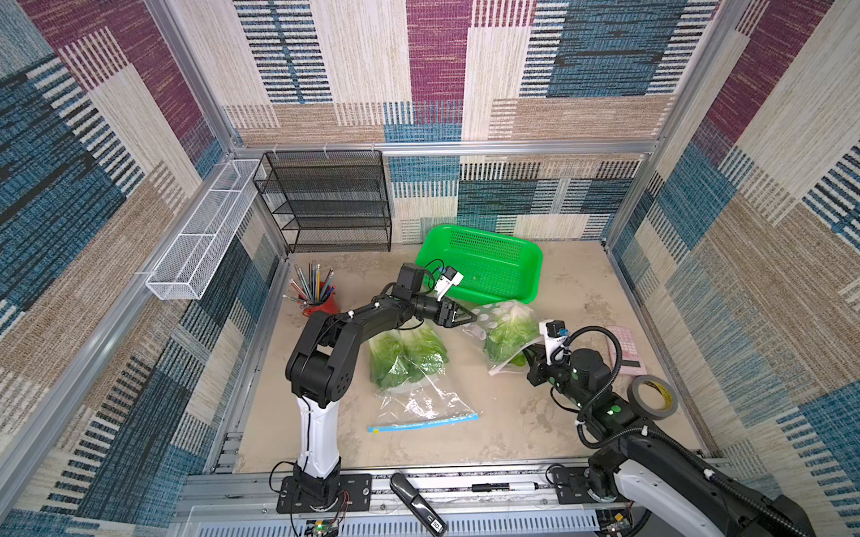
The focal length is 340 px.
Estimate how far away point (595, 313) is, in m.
1.04
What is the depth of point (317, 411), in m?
0.56
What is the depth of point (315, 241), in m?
1.24
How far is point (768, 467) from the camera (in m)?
0.69
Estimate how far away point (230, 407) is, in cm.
92.7
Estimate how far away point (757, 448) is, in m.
0.71
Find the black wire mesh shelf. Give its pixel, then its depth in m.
(320, 201), 1.114 m
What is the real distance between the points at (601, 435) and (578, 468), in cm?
23.4
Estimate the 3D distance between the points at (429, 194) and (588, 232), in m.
0.60
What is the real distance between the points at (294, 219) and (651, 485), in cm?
113.8
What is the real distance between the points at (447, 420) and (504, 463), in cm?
16.9
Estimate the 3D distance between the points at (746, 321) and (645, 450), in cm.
41.4
